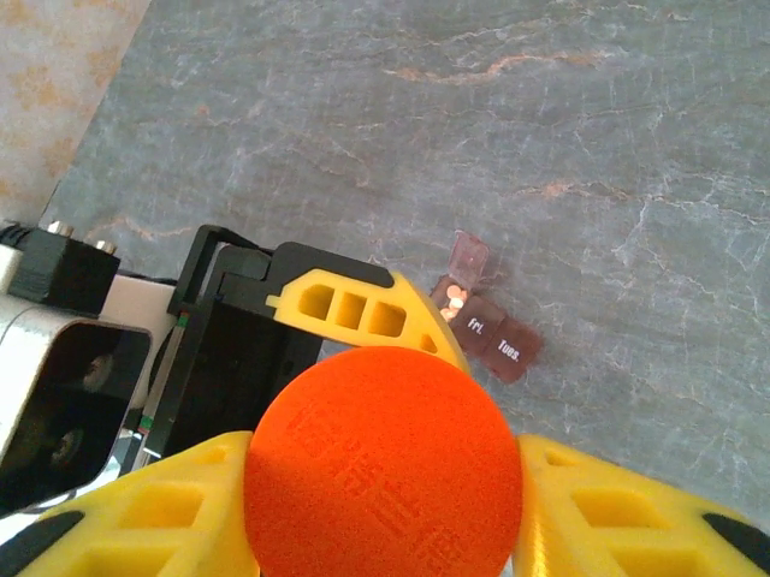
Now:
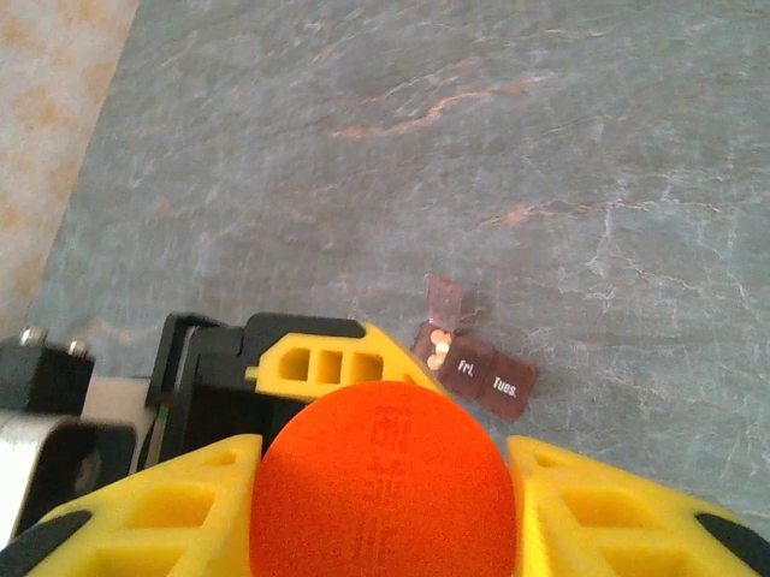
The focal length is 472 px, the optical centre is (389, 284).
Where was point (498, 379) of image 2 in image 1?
[504, 342]
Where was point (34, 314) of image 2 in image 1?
[60, 196]
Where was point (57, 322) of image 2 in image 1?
[81, 208]
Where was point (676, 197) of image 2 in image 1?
[716, 202]
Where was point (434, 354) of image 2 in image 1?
[448, 307]
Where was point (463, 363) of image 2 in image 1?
[474, 321]
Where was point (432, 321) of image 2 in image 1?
[452, 276]
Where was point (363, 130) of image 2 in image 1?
[419, 74]
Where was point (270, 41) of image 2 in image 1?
out of view
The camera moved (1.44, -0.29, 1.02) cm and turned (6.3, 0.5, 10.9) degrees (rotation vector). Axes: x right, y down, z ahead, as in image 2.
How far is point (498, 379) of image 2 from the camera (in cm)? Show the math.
Match in image 1: (504, 342)
Lens distortion: small
With the camera's turn undone = (504, 342) rotated by (-6.3, -0.5, -10.9) degrees = (516, 372)
Parallax in x = 516 - 498 = 18 px
Pixels from centre = 516 - 389 = 127 px
Depth = (focal length × move right - pixels from centre × move ahead) / parallax = (472 × 1.44 - 127 × 1.02) / 18 = (679.68 - 129.54) / 18 = 550.14 / 18 = 30.6 cm
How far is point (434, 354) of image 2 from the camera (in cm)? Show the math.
Match in image 1: (448, 307)
Lens distortion: small
With the camera's turn undone = (448, 307) rotated by (-6.3, -0.5, -10.9) degrees = (453, 348)
Parallax in x = 453 - 434 = 19 px
Pixels from centre = 453 - 389 = 64 px
Depth = (focal length × move right - pixels from centre × move ahead) / parallax = (472 × 1.44 - 64 × 1.02) / 19 = (679.68 - 65.28) / 19 = 614.4 / 19 = 32.3 cm
